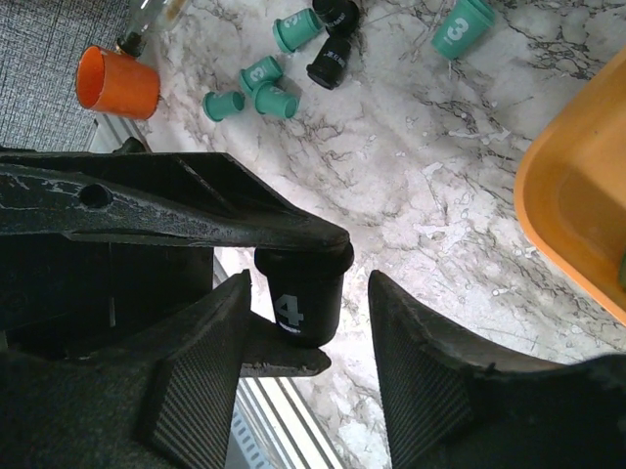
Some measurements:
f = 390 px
Distance, the black coffee capsule at (302, 293) to the orange cup at (117, 83)?
Looks like 0.520 meters.
What's the camera depth reading for point (169, 356)?
That's 0.074 meters.
Who is nearer to the camera, point (410, 448) or the orange cup at (117, 83)?
Point (410, 448) is the nearer one.
Could you figure out which of the black coffee capsule at (302, 293) and point (150, 441) is farther away?
That's the black coffee capsule at (302, 293).
Q: distance between point (169, 356) and point (88, 191)?
Close to 0.071 meters.
What depth would a depth sensor at the camera report for point (88, 191)?
0.118 meters or so.
How far would I have to move to get from point (536, 334) to point (150, 441) in a straight line?
0.295 meters
